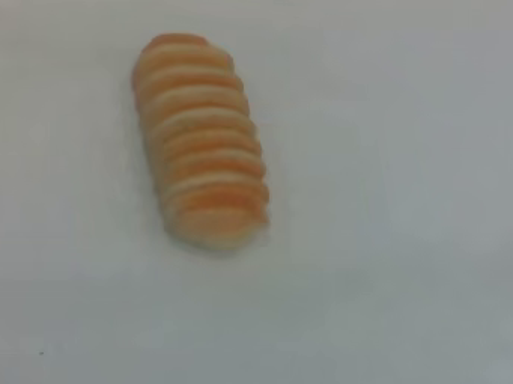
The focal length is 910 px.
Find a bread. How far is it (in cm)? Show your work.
Position in the image: (205, 151)
Endpoints: (148, 153), (255, 128)
Size in pixels = √((255 - 148)² + (153 - 128)²) = 110 px
Real size ≈ 6.2 cm
Distance = focal length × real size / size in pixels = 910 × 6.2 / 110 = 51.3 cm
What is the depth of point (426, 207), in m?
0.533
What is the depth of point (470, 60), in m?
0.594
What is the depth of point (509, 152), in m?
0.557
